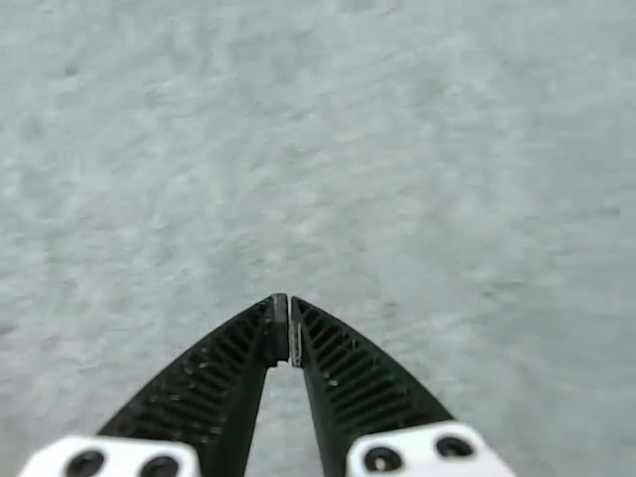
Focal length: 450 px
3D distance between pixel 572,169 and pixel 198,439	23.8 centimetres
pixel 54,44 behind pixel 149,351 (depth)	3.9 centimetres
depth to pixel 572,169	24.1 centimetres
sensor-to-pixel 434,320 distance	21.4 centimetres
pixel 30,381 range from camera	20.5 centimetres
pixel 342,29 depth (from camera)	26.0 centimetres
pixel 198,439 distance from lens	8.0 centimetres
estimated 3D distance, pixel 30,381 to pixel 149,351	5.4 centimetres
